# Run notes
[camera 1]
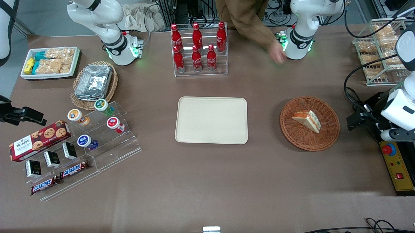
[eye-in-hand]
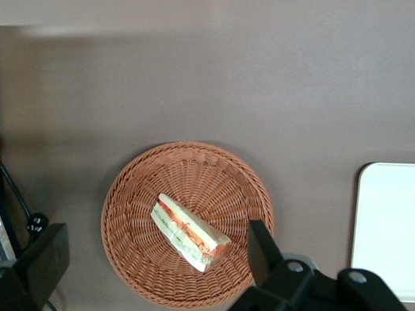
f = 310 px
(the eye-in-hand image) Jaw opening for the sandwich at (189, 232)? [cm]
5.8
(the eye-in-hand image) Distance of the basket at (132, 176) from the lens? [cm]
52.4
